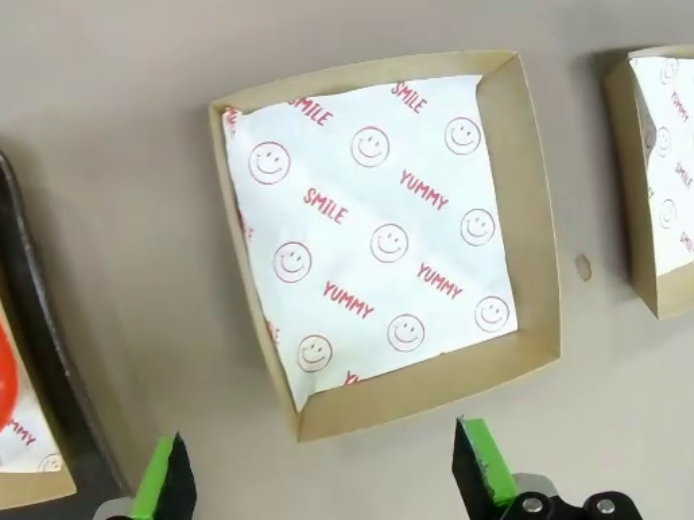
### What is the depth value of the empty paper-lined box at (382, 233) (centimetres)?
Looks like 21.9cm.

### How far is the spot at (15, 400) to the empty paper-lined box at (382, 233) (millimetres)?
Somewhere around 179mm.

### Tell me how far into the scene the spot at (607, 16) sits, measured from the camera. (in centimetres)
Depth: 22.7cm.

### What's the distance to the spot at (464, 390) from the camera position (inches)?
Roughly 8.3in from the viewpoint.

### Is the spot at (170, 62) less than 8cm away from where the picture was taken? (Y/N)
N

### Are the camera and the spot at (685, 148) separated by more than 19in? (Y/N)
N

